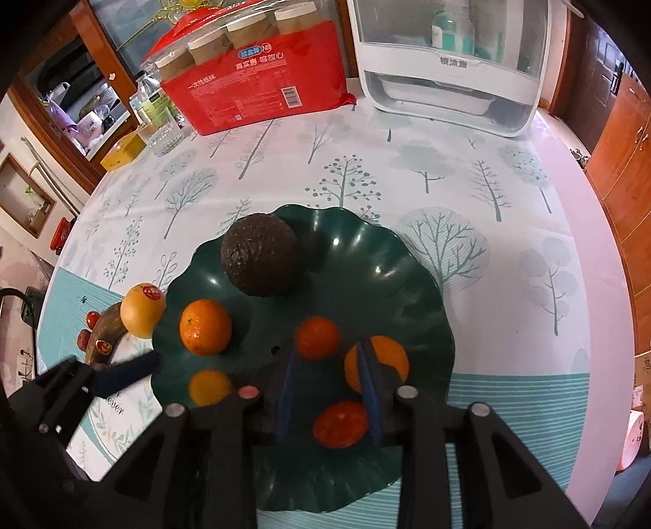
Q: Which sits further from the lens, the small yellow-orange fruit or the red tomato?
A: the small yellow-orange fruit
Q: The avocado: how wide? Use centimeters.
A: 6.2 cm
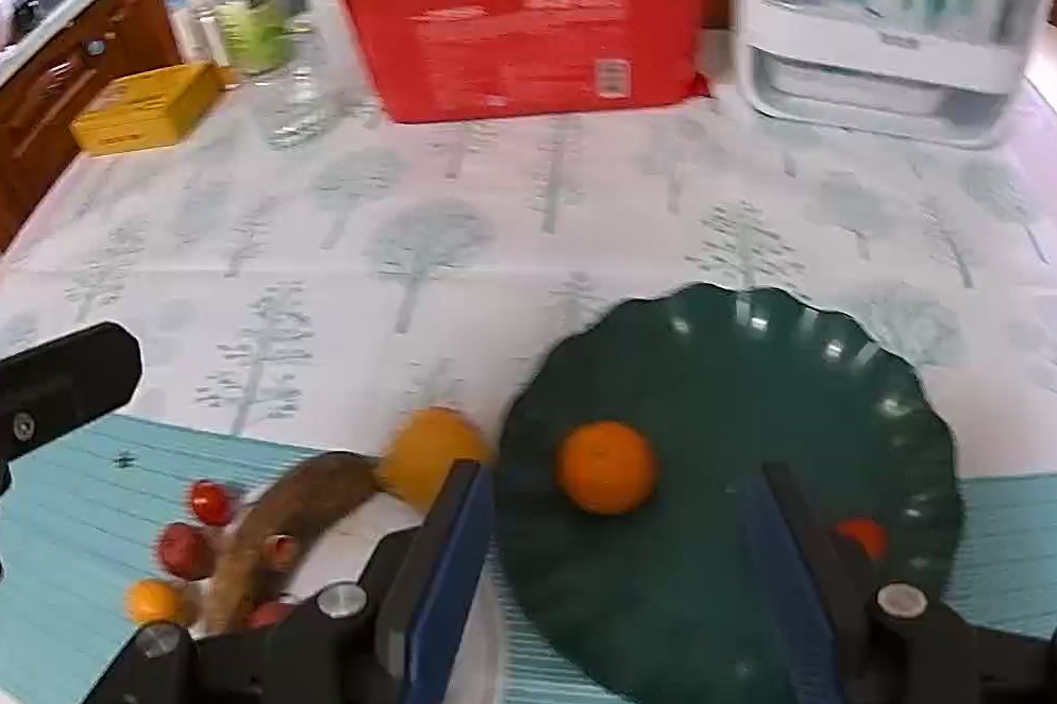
Q: The mandarin: how wide? Use centimeters.
A: 4.9 cm
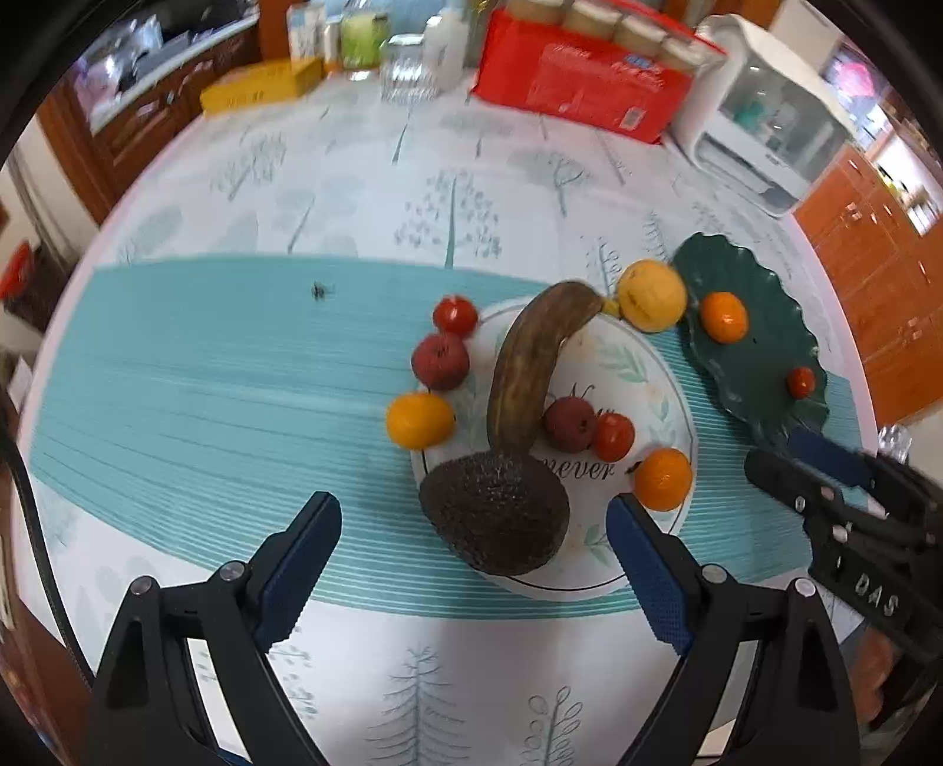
Q: The yellow-orange citrus: how wide? Use centimeters.
A: 3.7 cm
